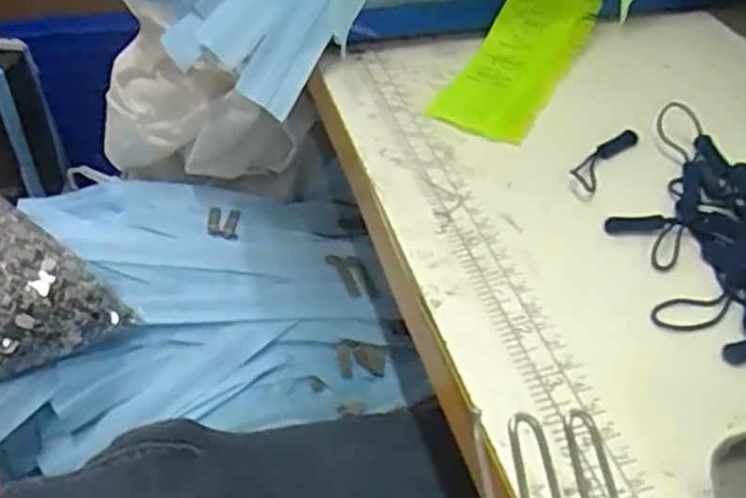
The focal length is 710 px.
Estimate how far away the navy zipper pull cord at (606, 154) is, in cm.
35.2
